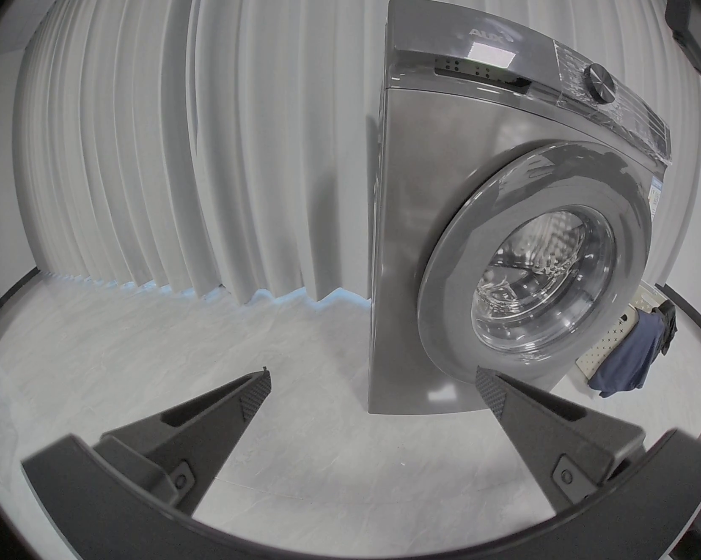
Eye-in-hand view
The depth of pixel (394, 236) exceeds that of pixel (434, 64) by 4.8in.
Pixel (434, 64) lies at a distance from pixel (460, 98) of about 1.9in.
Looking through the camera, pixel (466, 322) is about 12.9in away.
